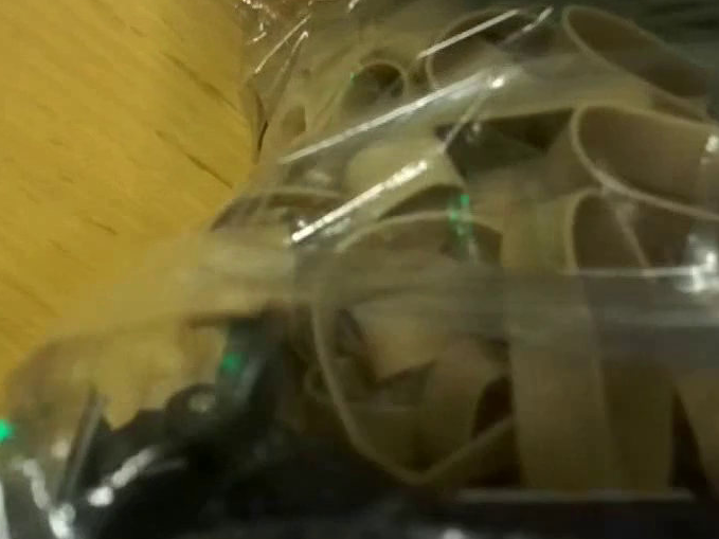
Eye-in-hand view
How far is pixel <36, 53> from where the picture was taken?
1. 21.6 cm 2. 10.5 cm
1
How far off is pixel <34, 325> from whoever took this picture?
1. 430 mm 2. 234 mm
2
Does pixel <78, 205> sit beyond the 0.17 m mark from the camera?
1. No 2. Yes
2
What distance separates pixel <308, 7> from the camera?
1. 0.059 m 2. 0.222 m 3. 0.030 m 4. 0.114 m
2
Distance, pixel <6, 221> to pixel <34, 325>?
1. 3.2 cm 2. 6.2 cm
1
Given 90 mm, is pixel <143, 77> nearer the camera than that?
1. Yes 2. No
2
